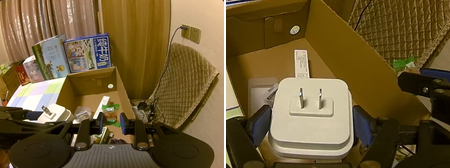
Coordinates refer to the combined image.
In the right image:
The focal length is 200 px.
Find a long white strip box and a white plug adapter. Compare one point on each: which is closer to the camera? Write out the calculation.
Long white strip box: pixel (301, 64), depth ≈ 38.3 cm
White plug adapter: pixel (310, 115), depth ≈ 12.9 cm
Comparison: 12.9 < 38.3
Closer to the camera: white plug adapter
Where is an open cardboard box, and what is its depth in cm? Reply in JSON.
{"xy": [344, 51], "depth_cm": 37.3}
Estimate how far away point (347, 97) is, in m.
0.141
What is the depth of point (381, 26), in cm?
77.2
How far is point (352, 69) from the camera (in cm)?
36.9
